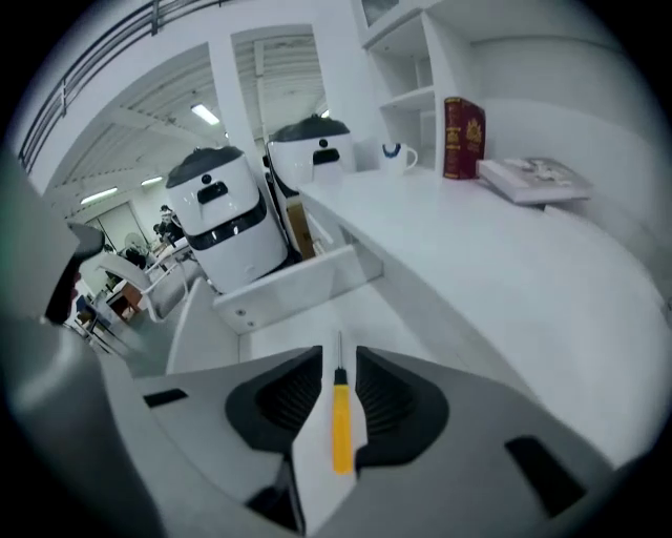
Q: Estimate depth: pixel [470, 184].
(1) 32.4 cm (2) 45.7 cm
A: (1)
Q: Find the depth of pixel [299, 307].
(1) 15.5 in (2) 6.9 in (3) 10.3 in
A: (3)
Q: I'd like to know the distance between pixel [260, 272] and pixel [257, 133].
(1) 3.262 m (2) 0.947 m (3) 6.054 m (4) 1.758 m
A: (3)
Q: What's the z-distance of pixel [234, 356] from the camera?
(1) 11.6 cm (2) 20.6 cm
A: (2)
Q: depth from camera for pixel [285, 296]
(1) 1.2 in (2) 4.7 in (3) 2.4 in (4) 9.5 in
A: (4)
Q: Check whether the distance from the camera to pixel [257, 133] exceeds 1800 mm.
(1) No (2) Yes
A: (2)
